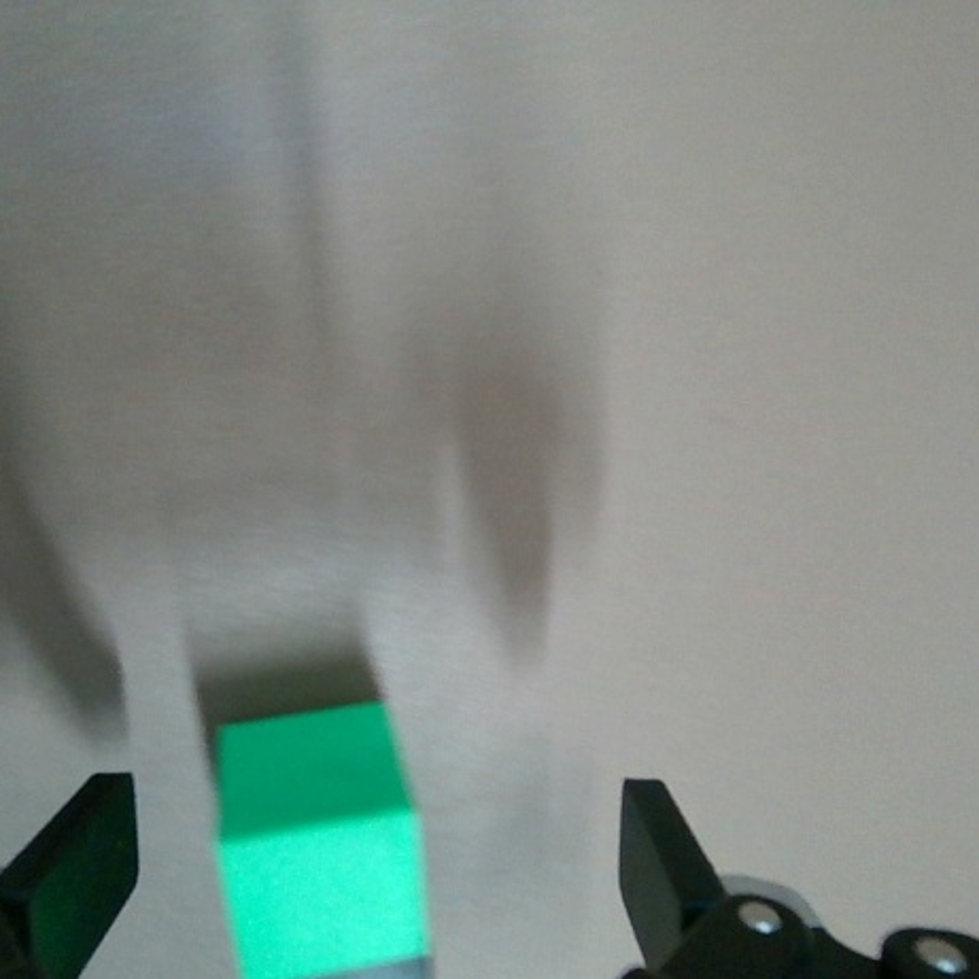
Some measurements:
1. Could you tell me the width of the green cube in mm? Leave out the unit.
32
